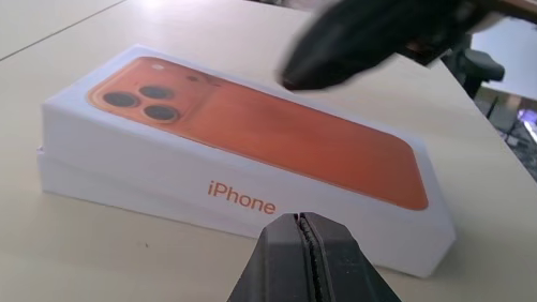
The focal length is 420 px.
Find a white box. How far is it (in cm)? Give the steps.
Position in the image: (109, 179)
Edges: (43, 107), (443, 199)
Span in pixels = sqrt((443 - 43)**2 + (199 - 107)**2) = 410 px
Physical span ~ 18.1 cm
Depth = focal length * physical span / span in pixels = 420 * 18.1 / 410 = 18.5 cm
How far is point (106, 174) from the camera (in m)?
0.187
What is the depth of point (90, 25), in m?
0.433
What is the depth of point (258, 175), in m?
0.174
